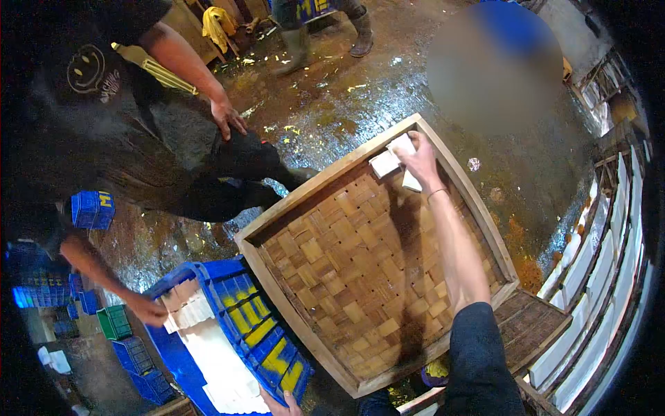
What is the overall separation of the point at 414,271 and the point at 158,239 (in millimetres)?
1678

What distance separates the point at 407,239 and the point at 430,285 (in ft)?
0.477

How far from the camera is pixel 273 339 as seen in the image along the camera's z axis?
0.487 m

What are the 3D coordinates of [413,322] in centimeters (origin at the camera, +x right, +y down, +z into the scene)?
(22.1, 30.4, 49.0)

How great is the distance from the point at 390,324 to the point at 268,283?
34.0 cm

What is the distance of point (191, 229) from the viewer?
120.0 centimetres

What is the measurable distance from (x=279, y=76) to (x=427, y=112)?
100.6cm

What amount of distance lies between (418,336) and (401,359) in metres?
0.088

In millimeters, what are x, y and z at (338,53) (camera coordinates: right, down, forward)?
(48, -1099, 1210)

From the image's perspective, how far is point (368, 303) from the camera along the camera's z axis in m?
0.512

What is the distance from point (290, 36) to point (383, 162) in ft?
4.917

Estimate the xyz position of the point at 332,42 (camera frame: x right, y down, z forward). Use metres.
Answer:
(0.002, -1.234, 1.221)

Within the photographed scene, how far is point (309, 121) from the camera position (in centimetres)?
118.5

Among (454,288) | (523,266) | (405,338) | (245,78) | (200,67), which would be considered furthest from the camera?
(245,78)

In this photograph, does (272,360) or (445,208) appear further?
(272,360)

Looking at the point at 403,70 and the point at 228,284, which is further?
the point at 403,70

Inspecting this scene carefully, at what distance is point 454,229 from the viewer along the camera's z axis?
330 mm

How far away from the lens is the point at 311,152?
1172 millimetres

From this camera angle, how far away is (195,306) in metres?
0.439

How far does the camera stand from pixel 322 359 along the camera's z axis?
0.470m

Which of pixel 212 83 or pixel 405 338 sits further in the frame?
pixel 405 338

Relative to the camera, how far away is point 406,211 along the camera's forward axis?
0.529m

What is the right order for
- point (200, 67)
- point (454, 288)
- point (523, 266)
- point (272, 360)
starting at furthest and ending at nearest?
point (523, 266) > point (272, 360) > point (200, 67) > point (454, 288)
